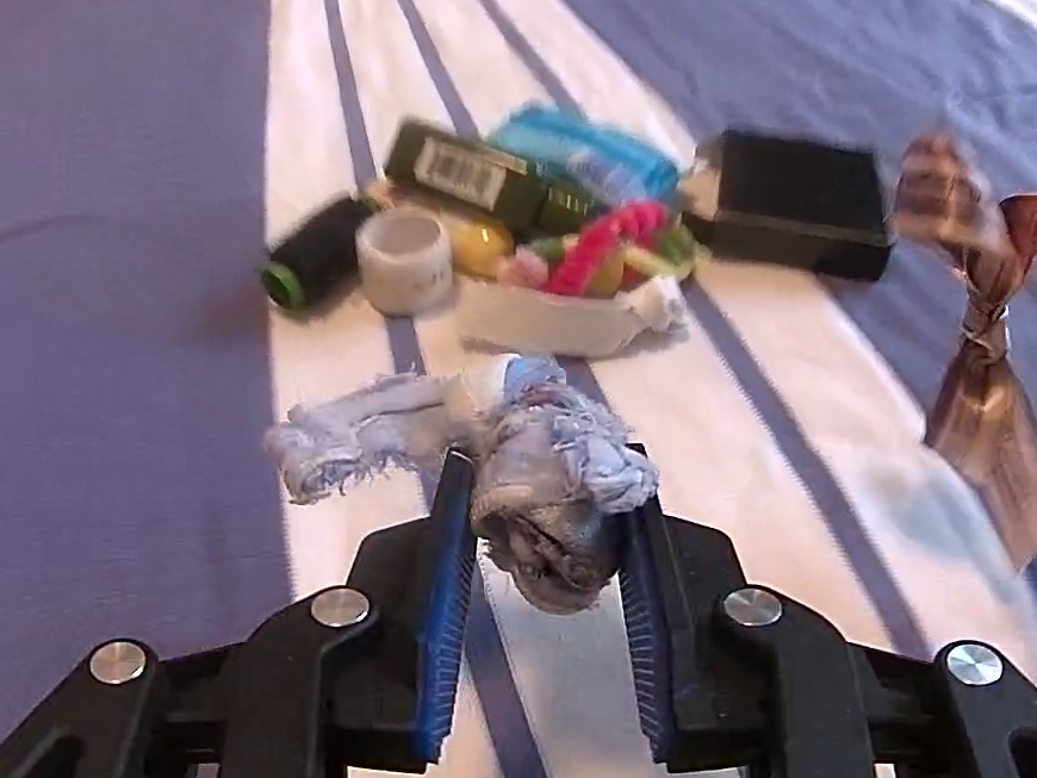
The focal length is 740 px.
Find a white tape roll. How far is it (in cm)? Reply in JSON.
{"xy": [404, 251], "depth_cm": 26.3}
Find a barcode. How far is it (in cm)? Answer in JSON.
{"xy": [451, 170], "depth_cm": 27.2}
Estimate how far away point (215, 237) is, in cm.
29.4
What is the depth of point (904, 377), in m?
0.23
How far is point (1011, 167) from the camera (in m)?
0.33
